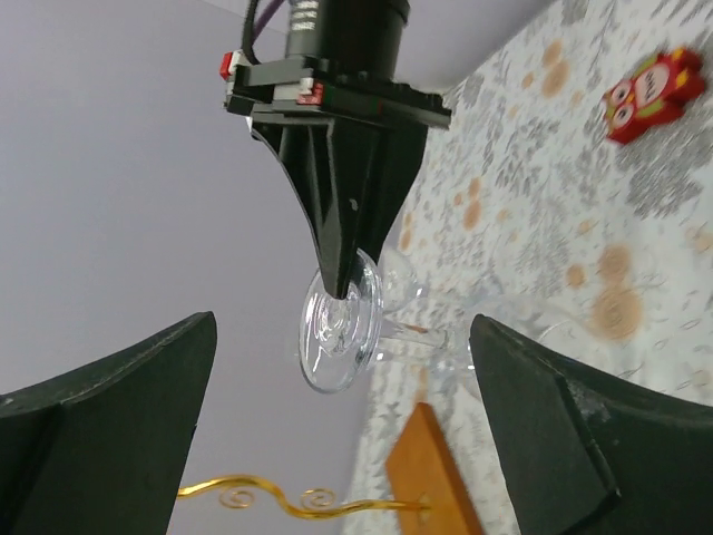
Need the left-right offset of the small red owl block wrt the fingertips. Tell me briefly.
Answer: Around 9.1 inches to the right.
